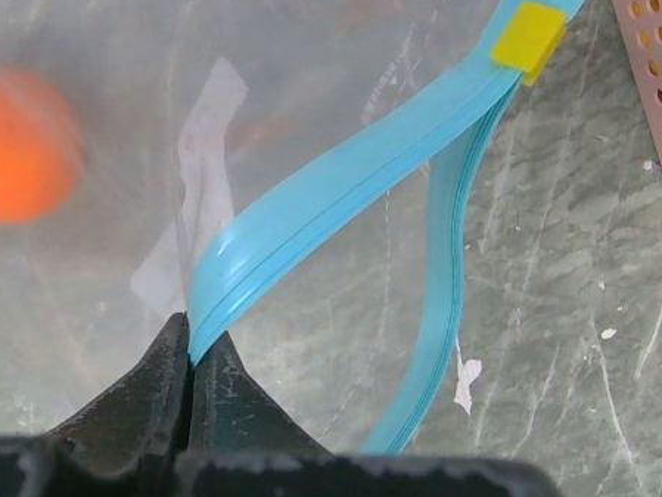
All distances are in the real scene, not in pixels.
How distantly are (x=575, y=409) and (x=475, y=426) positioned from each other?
2.29 inches

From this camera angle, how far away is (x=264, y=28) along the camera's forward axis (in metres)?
0.333

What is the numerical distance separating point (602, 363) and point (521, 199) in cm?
10.8

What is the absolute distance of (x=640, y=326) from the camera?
390 mm

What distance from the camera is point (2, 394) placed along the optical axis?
1.148ft

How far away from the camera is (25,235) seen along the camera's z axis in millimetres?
335

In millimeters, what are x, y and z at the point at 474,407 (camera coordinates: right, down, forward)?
(81, 93, 387)

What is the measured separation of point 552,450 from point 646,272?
11.6cm

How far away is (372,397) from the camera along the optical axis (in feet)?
1.241

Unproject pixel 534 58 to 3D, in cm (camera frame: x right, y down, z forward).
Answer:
(4.1, -3.9, 13.8)

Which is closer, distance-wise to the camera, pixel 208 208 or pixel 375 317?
pixel 208 208

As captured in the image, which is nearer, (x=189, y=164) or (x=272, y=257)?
(x=272, y=257)

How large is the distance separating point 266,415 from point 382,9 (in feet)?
0.962

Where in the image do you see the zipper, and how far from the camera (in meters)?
(341, 168), 0.117 meters

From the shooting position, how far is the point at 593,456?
40.2 cm

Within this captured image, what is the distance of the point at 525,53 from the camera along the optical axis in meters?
0.138

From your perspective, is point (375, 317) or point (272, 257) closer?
point (272, 257)

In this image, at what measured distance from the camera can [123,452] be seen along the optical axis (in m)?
0.071
